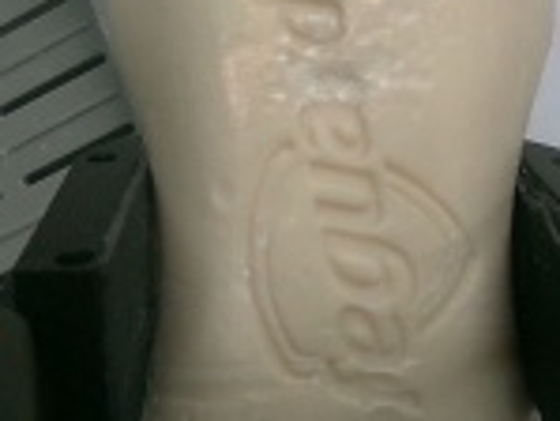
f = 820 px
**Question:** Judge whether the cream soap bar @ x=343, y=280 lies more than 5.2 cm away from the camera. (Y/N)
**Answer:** Y

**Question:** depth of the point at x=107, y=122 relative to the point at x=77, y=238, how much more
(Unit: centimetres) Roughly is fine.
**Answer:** 8

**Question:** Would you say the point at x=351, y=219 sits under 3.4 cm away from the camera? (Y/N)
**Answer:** N

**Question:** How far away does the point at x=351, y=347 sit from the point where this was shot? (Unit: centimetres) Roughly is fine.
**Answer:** 8

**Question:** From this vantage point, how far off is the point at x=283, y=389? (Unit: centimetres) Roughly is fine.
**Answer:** 8

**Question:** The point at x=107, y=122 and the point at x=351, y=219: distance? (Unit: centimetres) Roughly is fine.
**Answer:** 9

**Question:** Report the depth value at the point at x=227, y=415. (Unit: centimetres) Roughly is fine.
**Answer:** 8

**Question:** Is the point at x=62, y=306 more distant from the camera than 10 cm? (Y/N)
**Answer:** N

